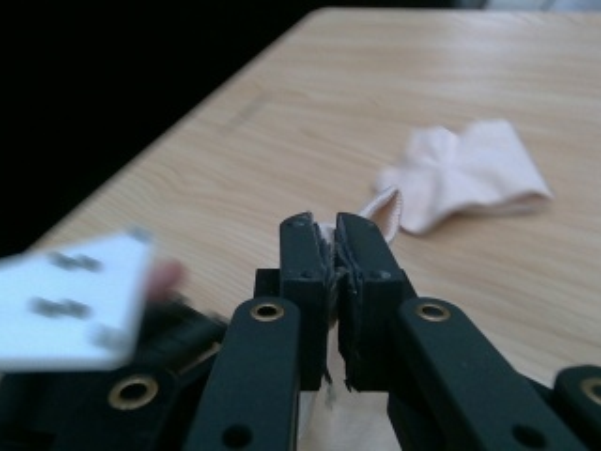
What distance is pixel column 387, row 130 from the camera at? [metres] I'd say 0.36 m.
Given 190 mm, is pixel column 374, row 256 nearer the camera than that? yes
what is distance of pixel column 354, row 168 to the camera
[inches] 13 in from the camera.
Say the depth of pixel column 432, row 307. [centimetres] Close to 7 cm.
